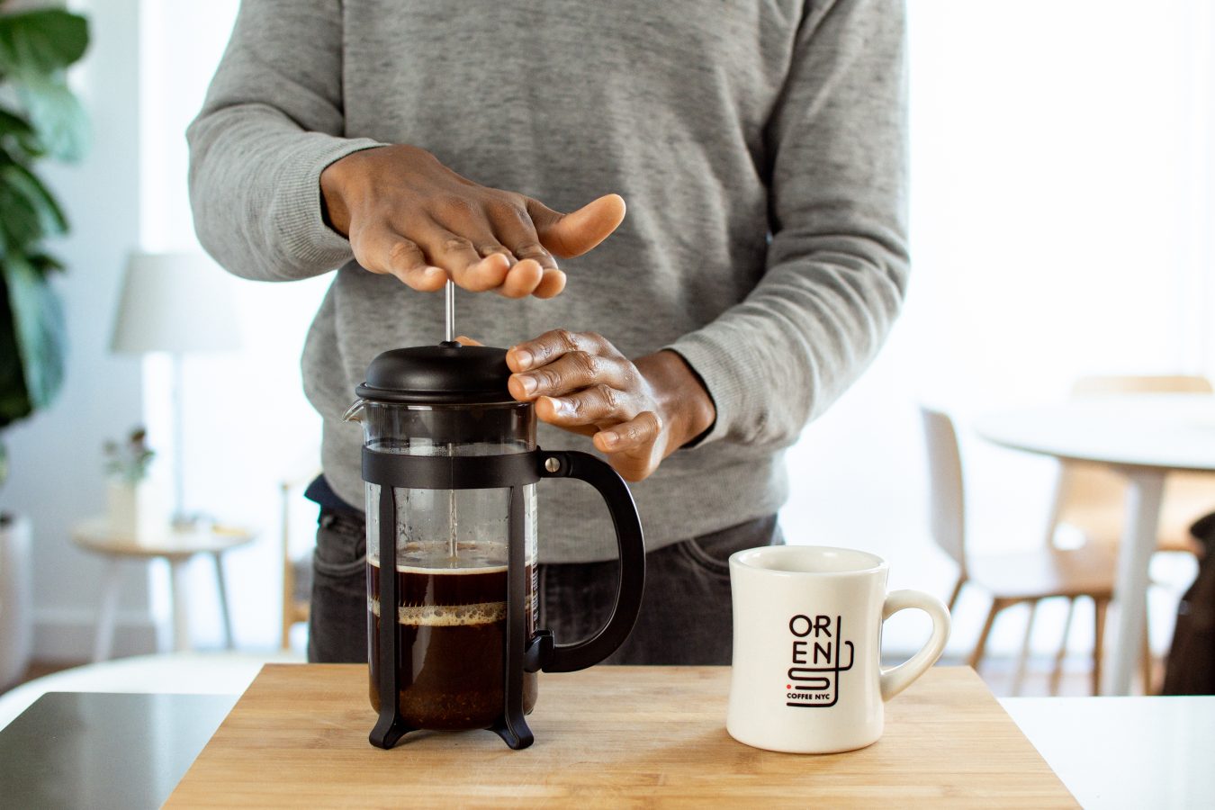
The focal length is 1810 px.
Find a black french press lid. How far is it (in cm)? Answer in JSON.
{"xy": [437, 375], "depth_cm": 96.3}
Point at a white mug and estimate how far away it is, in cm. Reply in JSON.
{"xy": [818, 647], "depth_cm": 100.8}
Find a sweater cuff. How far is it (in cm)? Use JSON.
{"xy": [308, 202], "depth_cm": 111.4}
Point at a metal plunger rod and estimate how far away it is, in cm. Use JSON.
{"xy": [451, 448], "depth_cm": 99.8}
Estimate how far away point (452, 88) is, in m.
1.331
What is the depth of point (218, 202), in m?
1.232
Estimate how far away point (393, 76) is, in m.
1.338
